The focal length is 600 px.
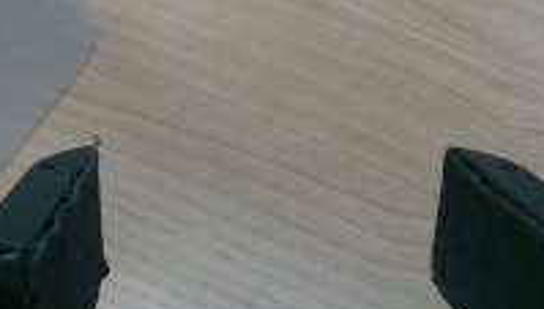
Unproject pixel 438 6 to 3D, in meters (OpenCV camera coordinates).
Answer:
(0.067, -0.060, 0.248)

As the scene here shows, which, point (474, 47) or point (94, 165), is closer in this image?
point (94, 165)

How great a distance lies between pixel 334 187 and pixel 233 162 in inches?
1.36

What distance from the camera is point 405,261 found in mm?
187

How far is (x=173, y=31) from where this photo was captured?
0.231 metres

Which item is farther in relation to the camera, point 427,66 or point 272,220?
point 427,66

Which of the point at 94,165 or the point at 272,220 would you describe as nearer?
the point at 94,165

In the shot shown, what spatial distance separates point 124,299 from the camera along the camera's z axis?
17.3 centimetres

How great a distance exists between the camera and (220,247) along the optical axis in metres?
0.185

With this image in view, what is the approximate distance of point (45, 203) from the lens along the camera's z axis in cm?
7.8

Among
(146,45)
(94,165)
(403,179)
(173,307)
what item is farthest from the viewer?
(146,45)

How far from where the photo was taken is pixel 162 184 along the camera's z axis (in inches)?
7.66

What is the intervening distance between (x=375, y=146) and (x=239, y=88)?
0.174ft

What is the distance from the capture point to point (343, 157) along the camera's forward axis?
0.206 metres

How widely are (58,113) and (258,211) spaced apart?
0.080 m

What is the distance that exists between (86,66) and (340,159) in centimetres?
10.0

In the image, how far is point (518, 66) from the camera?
23.3 centimetres

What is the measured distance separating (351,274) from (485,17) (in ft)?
0.415

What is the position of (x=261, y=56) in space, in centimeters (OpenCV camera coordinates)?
(-0.5, -3.8, 22.8)

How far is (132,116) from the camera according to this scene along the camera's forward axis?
0.684 feet

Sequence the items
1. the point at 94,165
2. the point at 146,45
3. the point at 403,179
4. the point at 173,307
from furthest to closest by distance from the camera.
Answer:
the point at 146,45
the point at 403,179
the point at 173,307
the point at 94,165

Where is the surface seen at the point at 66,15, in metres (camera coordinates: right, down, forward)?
(-0.070, -0.047, 0.196)

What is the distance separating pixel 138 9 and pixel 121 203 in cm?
8.8
